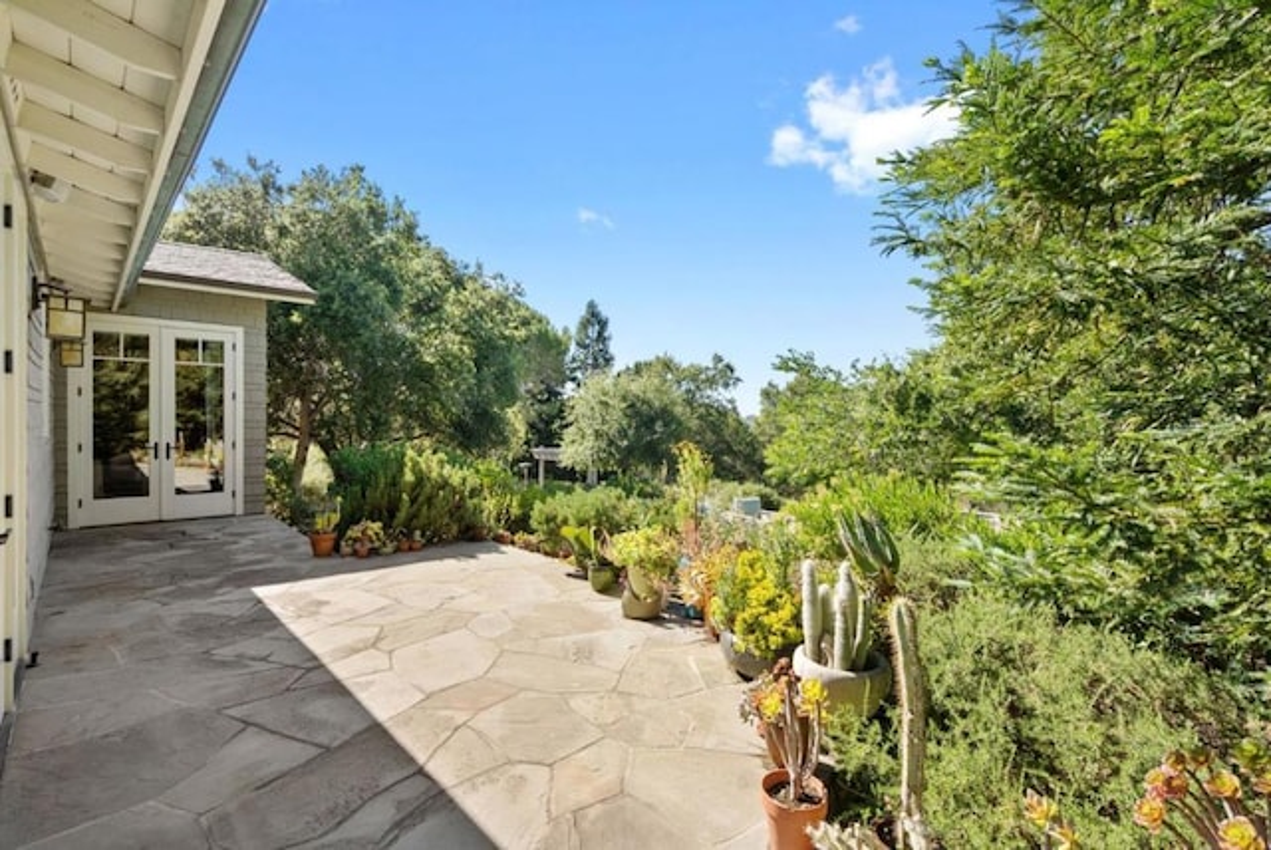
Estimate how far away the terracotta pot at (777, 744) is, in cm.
245.7
